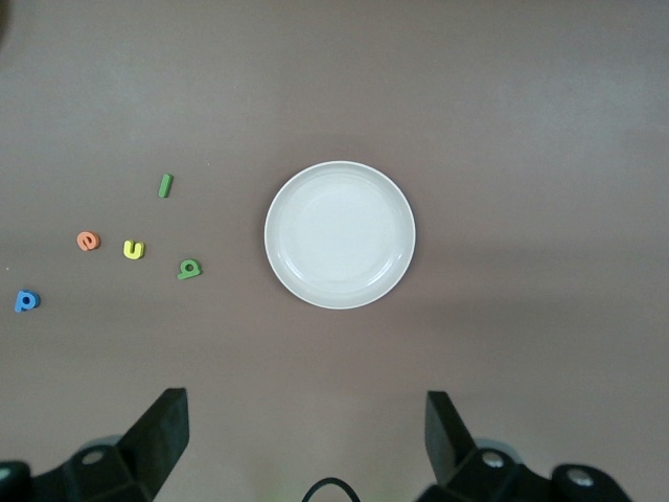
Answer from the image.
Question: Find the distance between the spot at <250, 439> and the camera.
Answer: 25 in

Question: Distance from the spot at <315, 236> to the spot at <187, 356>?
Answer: 10 in

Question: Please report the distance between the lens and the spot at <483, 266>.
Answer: 22 in

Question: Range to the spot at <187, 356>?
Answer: 23 in

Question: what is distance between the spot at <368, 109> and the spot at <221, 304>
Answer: 13 in

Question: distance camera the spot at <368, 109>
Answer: 21 in

